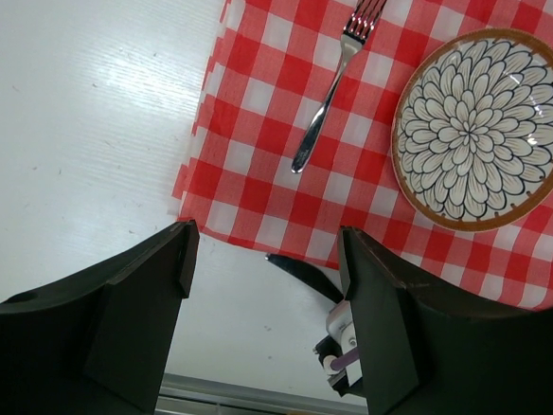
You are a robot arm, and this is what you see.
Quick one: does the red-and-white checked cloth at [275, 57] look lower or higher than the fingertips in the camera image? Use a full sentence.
The red-and-white checked cloth at [275, 57] is higher in the camera image.

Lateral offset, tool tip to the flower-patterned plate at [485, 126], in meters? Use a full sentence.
Measured sideways from the fingers, the position of the flower-patterned plate at [485, 126] is 0.228 meters right.

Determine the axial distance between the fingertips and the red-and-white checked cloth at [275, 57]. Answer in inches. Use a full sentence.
To be level with the red-and-white checked cloth at [275, 57], the gripper must still advance 9.7 inches.

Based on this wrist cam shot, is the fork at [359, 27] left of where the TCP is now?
no

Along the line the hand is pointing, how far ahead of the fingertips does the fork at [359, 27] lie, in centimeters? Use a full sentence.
Looking down the gripper's axis, the fingertips are behind the fork at [359, 27] by 27.6 centimeters.

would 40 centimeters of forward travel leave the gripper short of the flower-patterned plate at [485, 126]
no

